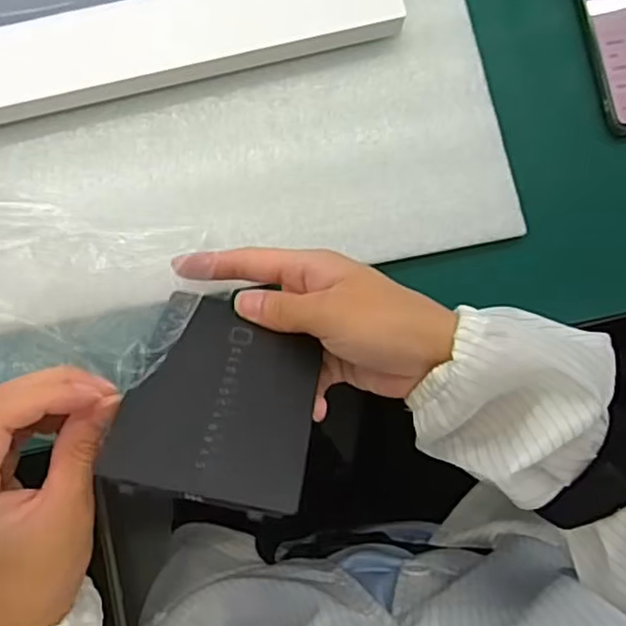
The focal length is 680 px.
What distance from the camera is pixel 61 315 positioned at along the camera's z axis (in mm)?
365

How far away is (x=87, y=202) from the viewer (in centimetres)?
39.8

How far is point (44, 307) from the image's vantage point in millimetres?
365

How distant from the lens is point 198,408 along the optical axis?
0.298m

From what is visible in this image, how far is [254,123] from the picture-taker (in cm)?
40.7

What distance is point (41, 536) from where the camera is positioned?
0.275 meters

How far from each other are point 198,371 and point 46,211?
15.5 centimetres

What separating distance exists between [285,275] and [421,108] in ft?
0.495

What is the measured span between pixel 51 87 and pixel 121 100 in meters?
0.040

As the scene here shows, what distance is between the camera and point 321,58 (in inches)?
16.26

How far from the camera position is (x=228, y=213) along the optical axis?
402 millimetres

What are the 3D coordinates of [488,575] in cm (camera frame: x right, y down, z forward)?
(10.4, 15.7, 41.2)

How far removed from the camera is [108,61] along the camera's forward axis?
15.75 inches

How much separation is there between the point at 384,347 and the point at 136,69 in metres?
0.231

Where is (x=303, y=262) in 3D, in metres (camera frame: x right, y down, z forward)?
(-0.006, -0.026, 0.338)

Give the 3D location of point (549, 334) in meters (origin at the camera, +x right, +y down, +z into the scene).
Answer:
(0.108, 0.010, 0.315)

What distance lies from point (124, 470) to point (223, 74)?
25.1 cm
